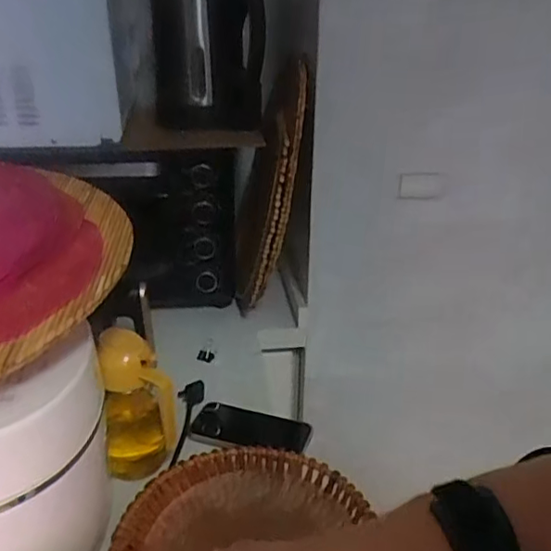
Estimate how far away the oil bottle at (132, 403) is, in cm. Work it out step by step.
Edge pixels: (127, 328), (141, 479)
Physical size ≈ 18.2 cm
Size in the image = √((141 − 127)² + (479 − 328)²) = 152 px
Focal length ≈ 580 px
Distance from the camera = focal length × physical size / size in the image = 580 × 18.2 / 152 = 69.4 cm
